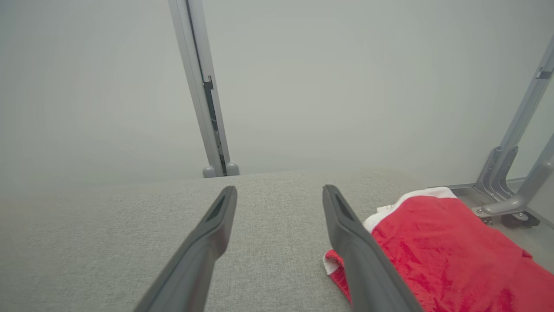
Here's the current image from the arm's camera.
depth to the garment located at (437, 246):
180 millimetres
depth to the spot at (63, 243):
253 millimetres
depth to the spot at (130, 166):
663 millimetres
depth to the spot at (138, 150):
638 millimetres
